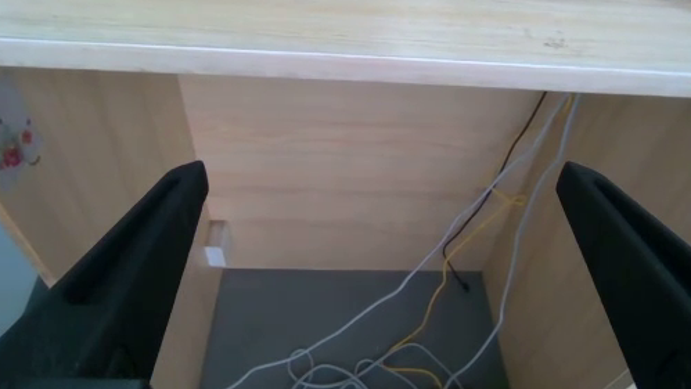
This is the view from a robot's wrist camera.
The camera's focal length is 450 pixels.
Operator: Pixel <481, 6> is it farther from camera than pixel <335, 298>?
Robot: no
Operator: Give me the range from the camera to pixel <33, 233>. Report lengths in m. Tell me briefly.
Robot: The camera is separated from pixel <33, 233> by 0.460m.
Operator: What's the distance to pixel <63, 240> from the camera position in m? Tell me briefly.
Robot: Pixel <63, 240> is at a depth of 0.496m.
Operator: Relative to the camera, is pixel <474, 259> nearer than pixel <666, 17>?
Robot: no
